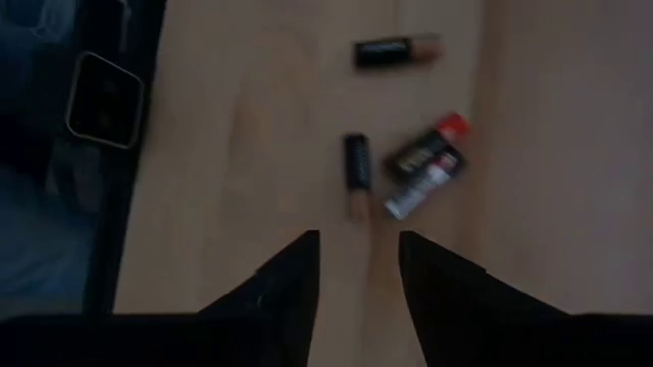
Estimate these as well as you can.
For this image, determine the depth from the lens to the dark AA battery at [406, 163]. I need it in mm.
179 mm.
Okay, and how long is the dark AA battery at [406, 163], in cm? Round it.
5 cm.
